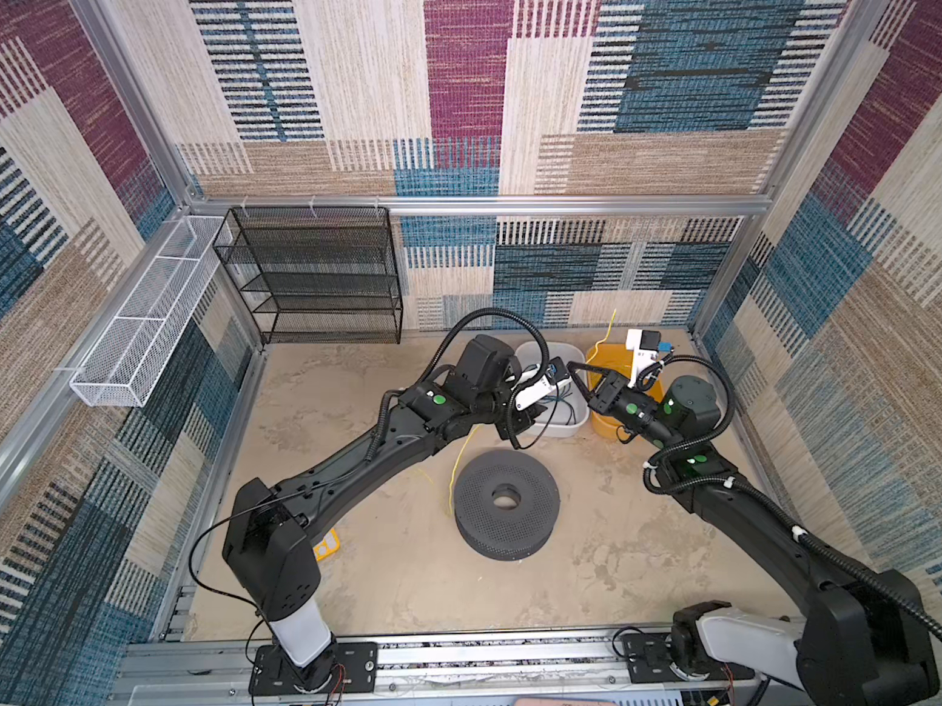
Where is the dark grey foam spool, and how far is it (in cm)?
(489, 531), 82.4 cm
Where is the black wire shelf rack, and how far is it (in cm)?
(304, 275), 112.3 cm
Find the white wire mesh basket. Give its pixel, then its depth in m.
(122, 369), 0.709 m
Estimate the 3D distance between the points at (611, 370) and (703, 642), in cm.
39.9
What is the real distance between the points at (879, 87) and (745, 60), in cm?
20.5
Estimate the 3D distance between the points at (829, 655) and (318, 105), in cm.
103.3
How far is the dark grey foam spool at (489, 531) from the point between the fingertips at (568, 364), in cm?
32.9
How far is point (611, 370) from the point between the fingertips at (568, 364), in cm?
7.7
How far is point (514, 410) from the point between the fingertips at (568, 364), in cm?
14.1
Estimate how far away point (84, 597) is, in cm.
68.5
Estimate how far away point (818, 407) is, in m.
0.87
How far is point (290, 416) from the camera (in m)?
1.07
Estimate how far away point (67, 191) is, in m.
0.67
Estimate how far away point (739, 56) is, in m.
0.79
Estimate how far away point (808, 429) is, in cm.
89.6
